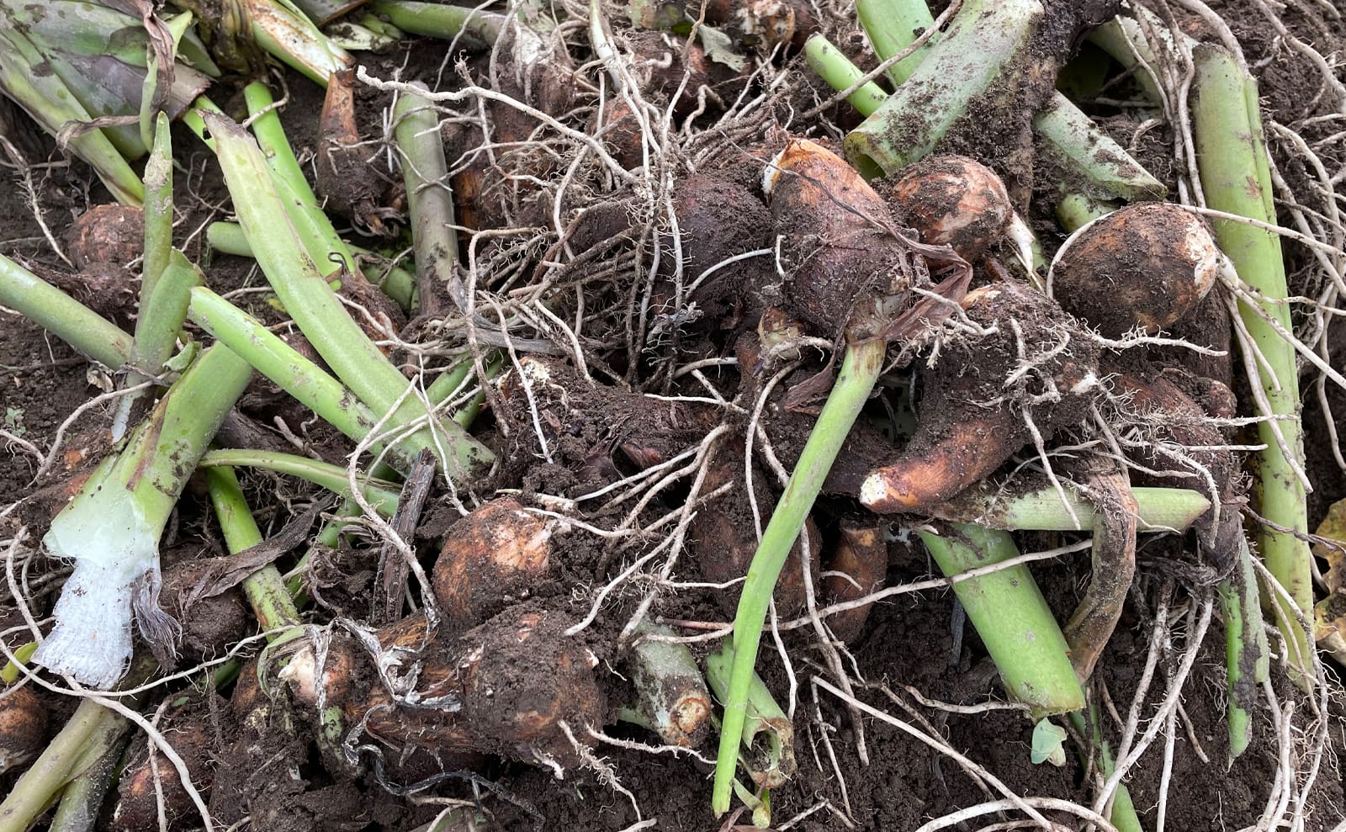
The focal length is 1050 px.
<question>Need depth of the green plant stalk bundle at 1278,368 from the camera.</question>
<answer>about 17.6 inches</answer>
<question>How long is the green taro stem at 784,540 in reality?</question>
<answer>about 6.7 inches</answer>
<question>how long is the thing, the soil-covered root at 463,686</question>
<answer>about 4.4 inches</answer>
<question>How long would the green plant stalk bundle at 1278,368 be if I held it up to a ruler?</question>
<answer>about 10.7 inches</answer>
